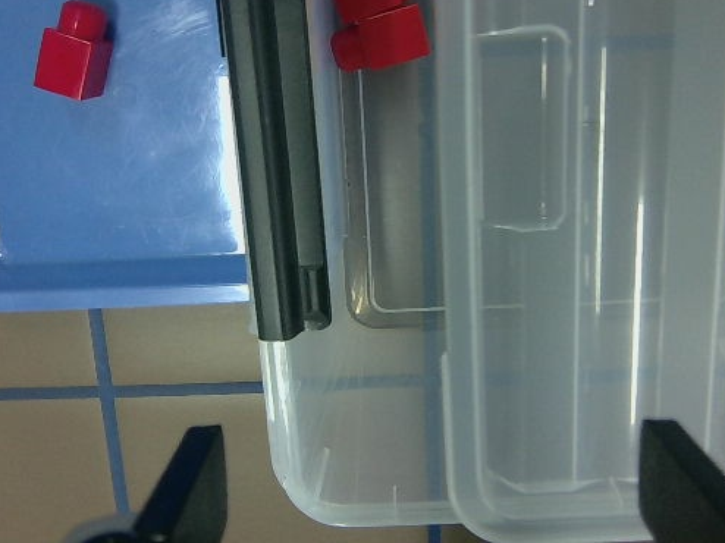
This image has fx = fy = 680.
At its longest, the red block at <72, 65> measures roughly 2.2 inches.
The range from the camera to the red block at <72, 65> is 15.8 inches.
